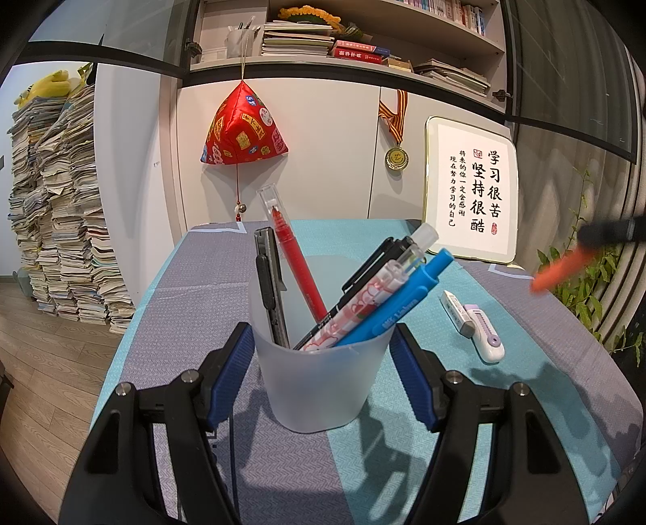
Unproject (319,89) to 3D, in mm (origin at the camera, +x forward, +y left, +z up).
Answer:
(490, 11, 421)

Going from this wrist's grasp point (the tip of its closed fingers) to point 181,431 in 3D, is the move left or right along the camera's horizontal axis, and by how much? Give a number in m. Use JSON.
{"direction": "left", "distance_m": 0.038}

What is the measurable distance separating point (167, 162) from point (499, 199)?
0.721 m

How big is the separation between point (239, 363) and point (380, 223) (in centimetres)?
40.8

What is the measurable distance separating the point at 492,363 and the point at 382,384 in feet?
0.376

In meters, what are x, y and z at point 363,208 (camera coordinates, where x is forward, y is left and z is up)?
(0.672, -0.108, 0.153)

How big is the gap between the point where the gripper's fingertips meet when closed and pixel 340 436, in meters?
0.078

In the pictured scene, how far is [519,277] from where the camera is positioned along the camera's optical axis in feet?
1.041

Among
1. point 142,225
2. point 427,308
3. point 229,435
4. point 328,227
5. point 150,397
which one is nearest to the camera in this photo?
point 150,397

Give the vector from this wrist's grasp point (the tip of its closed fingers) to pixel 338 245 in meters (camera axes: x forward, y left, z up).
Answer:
(0.235, -0.020, 0.061)

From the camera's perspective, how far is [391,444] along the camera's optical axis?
4.95 inches

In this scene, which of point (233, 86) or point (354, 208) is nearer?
point (233, 86)

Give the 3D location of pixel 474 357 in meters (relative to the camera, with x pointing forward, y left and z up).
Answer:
(0.189, -0.140, -0.088)

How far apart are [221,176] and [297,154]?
0.201 metres

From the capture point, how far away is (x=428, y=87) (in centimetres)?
53.2

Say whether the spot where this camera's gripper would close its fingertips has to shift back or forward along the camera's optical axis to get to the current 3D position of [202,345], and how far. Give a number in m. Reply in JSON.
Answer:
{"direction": "forward", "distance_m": 0.055}

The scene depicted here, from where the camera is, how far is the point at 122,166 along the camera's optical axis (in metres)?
0.429

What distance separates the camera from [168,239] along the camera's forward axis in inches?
21.92

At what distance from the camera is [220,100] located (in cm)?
46.1

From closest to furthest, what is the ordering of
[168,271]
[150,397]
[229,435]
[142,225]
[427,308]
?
[150,397] < [229,435] < [427,308] < [168,271] < [142,225]

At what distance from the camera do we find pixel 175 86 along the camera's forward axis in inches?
16.05

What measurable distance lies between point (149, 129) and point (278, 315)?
0.587m

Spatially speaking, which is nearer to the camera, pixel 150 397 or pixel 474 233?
pixel 150 397

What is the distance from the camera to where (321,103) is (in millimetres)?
510

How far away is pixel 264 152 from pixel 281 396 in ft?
1.665

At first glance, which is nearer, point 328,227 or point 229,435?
point 229,435

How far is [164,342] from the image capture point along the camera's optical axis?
0.181 metres
